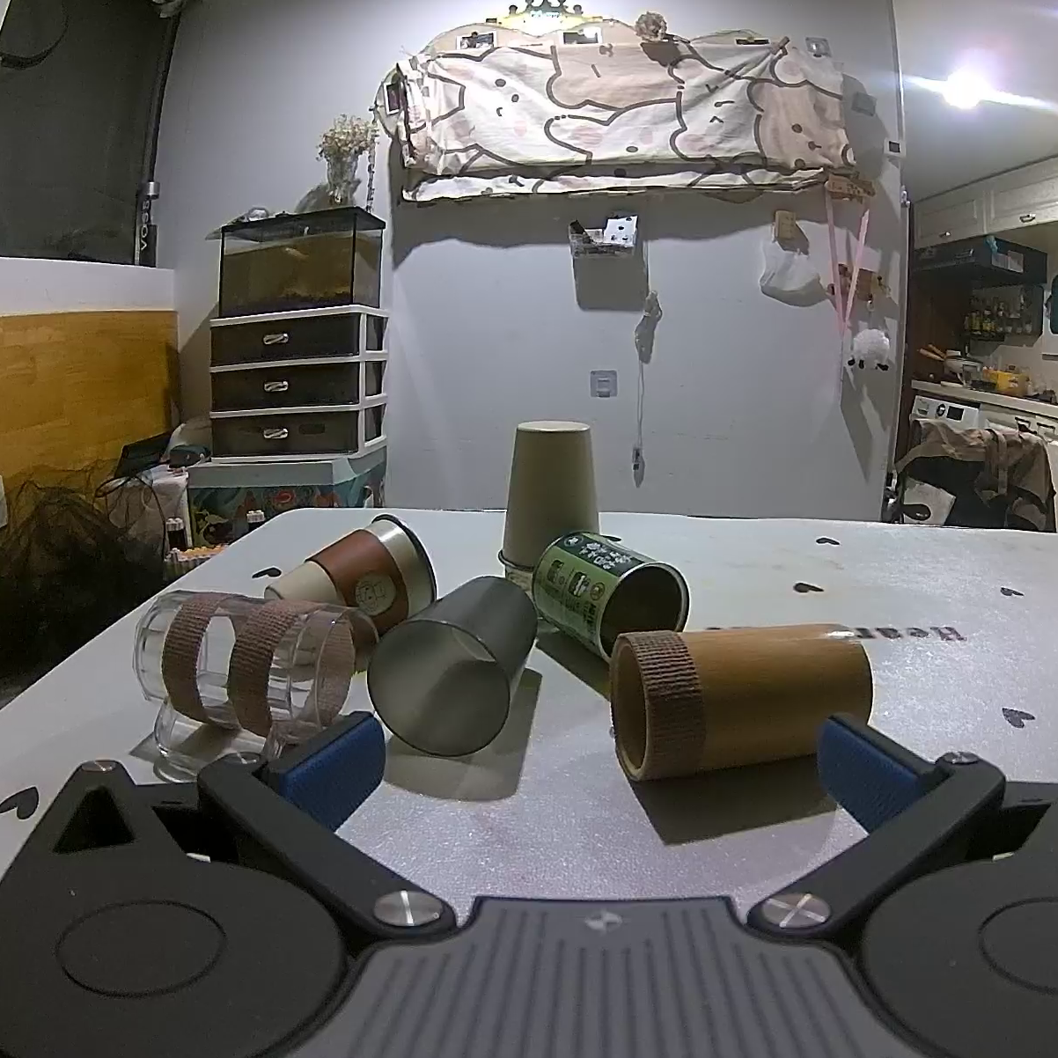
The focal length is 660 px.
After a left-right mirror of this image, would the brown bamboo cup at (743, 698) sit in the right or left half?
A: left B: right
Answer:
A
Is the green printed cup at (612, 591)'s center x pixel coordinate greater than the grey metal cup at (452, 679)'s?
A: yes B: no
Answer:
A
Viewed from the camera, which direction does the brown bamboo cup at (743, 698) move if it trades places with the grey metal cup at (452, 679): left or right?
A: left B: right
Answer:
A
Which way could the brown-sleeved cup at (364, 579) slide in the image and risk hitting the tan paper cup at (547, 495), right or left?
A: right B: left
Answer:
A
